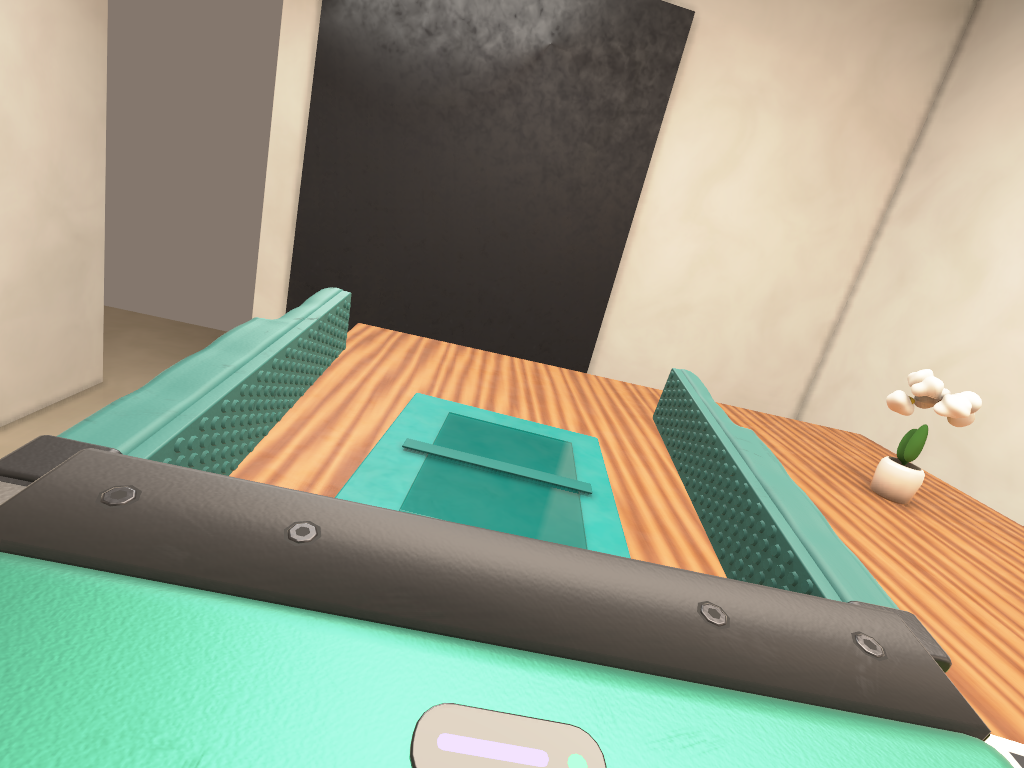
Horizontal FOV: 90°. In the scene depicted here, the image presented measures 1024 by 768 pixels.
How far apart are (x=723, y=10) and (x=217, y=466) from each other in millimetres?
2583

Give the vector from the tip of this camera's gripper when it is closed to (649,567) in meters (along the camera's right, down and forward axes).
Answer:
(0.023, 0.039, -0.128)

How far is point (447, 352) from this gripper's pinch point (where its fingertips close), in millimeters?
1222

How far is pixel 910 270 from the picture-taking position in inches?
83.48

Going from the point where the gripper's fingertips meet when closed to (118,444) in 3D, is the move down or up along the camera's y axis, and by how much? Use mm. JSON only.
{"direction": "down", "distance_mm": 21}

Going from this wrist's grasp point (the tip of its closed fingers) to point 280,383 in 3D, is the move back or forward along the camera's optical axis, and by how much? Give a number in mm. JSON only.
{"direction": "back", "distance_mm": 63}

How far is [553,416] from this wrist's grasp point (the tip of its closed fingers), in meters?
0.927

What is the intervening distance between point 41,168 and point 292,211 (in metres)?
0.813

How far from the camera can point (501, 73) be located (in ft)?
6.598

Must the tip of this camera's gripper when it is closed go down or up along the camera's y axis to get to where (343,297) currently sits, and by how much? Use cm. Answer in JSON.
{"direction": "up", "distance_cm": 2.1}

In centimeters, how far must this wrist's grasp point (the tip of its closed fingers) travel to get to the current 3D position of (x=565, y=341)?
217.5

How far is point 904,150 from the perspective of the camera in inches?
88.08

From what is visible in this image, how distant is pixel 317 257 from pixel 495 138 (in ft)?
2.908

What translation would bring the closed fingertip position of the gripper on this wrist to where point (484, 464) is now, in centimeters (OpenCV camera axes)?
(-4.1, 13.4, 58.4)

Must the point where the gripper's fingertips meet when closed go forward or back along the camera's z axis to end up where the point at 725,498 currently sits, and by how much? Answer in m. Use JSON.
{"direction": "back", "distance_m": 0.064}

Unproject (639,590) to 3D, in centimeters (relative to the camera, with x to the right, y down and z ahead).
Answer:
(1.8, 3.0, 7.5)

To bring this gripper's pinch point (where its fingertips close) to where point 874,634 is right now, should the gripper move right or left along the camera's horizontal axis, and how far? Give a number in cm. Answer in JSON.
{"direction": "right", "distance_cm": 5.6}

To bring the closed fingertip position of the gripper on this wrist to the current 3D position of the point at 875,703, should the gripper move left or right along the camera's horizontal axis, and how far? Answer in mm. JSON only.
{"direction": "right", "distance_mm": 48}

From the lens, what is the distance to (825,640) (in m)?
0.074

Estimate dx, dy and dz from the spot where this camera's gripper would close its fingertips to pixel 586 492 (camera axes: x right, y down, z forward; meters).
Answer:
(0.116, 0.177, 0.583)
